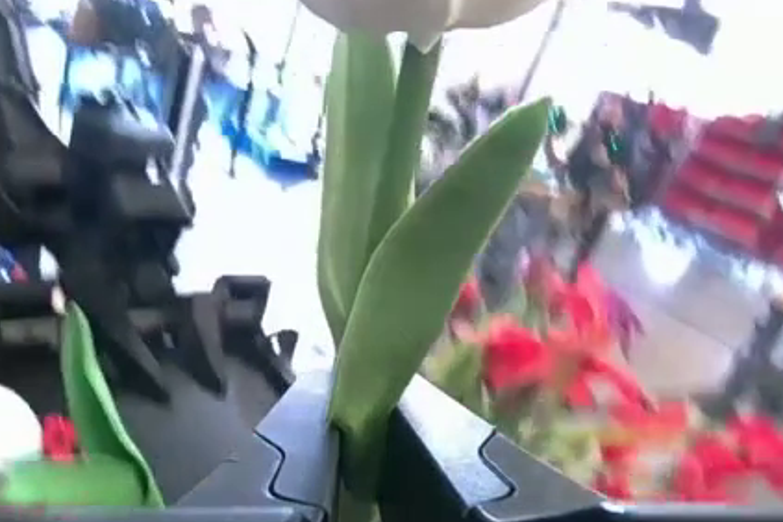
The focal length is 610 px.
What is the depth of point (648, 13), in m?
3.92
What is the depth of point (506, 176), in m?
0.09
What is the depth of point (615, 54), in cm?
399.4
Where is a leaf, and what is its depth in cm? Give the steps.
Position in the image: (419, 263)
Edge pixels: (372, 256), (456, 296)
Apparent span = √((456 - 372)² + (296 - 256)²) = 93 px
True span ≈ 1.3 cm
Depth = focal length · true span / apparent span = 610 · 1.3 / 93 = 8.5 cm
